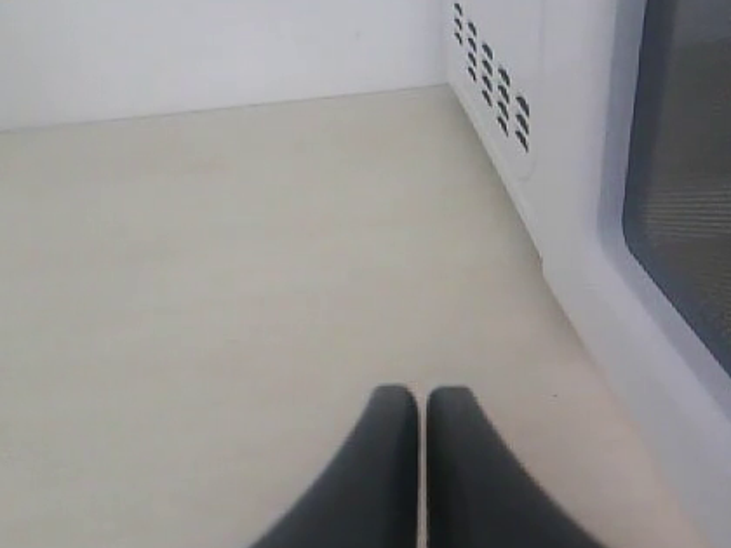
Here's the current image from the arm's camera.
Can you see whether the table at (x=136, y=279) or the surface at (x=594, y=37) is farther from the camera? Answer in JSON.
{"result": "table at (x=136, y=279)"}
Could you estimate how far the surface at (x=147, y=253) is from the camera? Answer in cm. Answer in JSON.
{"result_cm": 53.0}
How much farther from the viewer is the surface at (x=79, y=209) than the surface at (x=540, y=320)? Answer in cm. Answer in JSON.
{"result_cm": 14.1}
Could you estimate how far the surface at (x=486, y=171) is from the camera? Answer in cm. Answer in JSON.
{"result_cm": 58.4}
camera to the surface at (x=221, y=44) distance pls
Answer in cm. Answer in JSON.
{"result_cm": 66.3}
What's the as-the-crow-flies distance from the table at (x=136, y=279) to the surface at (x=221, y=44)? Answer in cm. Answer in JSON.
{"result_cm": 23.9}
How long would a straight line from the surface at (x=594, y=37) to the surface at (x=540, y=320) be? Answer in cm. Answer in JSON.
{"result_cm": 15.6}
